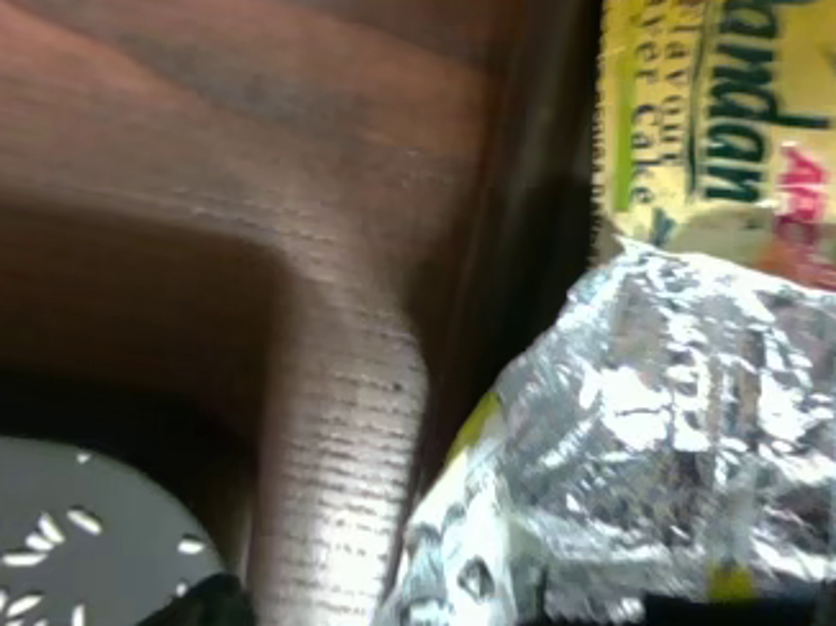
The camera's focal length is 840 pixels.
Query: Would panning the wrist camera slightly left bring the silver foil wrapper nearer the image centre?
Result: no
Query: For someone facing the lens head-on, which arm, right or left, could reach the silver foil wrapper without crossing their body?
Result: left
